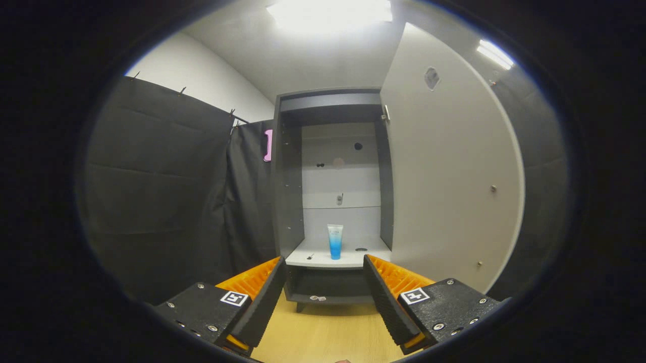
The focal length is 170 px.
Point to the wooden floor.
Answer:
(328,333)

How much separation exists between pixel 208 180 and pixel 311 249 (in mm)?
903

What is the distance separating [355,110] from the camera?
0.53m

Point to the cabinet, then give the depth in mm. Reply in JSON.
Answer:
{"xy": [289, 201], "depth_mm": 558}

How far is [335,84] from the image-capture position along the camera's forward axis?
211.5 centimetres

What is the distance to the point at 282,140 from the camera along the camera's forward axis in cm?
50.7

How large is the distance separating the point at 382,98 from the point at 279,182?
0.45 meters

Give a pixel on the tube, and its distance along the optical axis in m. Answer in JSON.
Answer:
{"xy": [335, 241], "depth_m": 0.483}

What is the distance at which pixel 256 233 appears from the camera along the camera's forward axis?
3.240 feet

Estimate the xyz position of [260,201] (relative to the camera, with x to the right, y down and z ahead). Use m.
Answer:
(-0.448, 0.107, 1.047)

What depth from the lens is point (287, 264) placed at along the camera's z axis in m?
0.49

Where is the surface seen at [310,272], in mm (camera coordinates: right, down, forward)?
(-77, 449, 672)

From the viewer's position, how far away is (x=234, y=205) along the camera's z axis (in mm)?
1026

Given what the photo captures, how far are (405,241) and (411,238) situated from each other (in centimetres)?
3.6

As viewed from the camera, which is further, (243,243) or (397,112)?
(243,243)

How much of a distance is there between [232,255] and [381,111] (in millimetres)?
1294

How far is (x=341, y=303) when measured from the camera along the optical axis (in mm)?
431

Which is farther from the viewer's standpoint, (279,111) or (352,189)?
(352,189)

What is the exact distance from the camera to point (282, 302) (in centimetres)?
54.7

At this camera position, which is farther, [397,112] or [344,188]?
[344,188]
